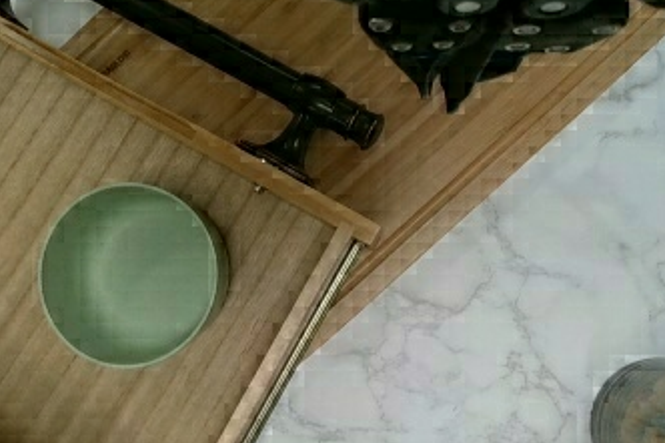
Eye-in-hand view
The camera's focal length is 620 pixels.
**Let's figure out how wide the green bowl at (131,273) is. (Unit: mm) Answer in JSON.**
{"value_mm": 115}

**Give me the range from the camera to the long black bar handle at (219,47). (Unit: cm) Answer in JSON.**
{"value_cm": 38.1}

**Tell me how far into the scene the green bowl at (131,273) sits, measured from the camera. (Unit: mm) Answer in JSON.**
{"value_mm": 430}

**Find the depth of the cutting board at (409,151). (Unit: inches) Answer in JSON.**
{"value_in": 17.3}

